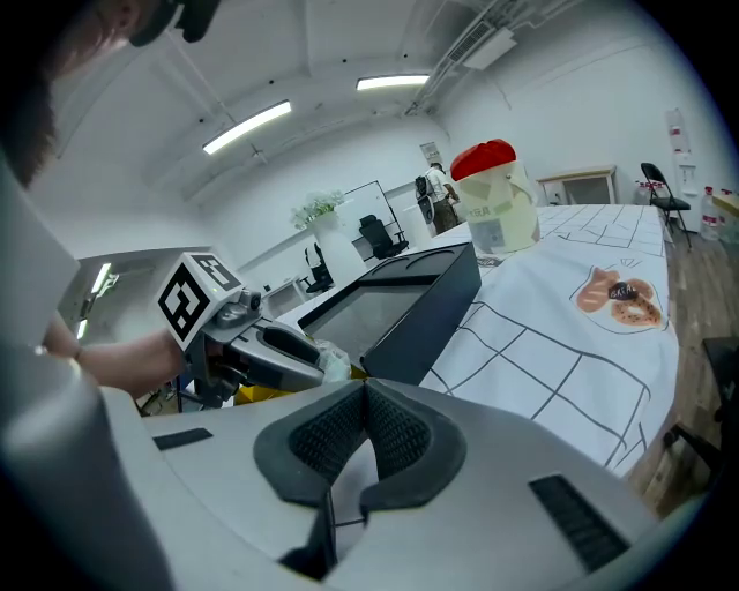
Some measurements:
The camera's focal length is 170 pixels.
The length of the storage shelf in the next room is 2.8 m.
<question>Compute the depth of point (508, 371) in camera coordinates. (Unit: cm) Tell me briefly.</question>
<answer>13.2 cm, roughly.</answer>
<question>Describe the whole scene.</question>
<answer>A gripper points over a table with a patterned white cloth, where a dark open box and a pale container with a red top sit. A second gripper with a black-and-white marker cube is on the left, near a person's arm. Behind them is a white-walled room with chairs, a vase of flowers, ceiling lights and a person standing with a backpack.</answer>
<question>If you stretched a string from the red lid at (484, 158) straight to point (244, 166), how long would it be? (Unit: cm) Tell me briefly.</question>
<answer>410.5 cm</answer>
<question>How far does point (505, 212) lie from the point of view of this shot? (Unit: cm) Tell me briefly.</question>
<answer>It's roughly 29.6 cm from the lens.</answer>
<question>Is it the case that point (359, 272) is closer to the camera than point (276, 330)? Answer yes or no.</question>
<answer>No</answer>
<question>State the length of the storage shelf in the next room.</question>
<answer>The storage shelf in the next room is 2.8 m long.</answer>
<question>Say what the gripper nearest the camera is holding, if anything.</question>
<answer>Nothing; its jaws are empty.</answer>
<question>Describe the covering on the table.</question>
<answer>The table is covered with a white cloth that has dark grid lines and a printed picture of bread.</answer>
